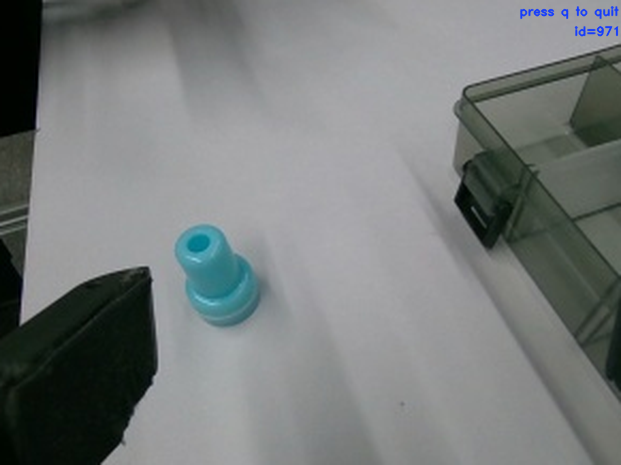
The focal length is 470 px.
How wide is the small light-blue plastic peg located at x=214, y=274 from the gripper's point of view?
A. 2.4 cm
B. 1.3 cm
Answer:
A.
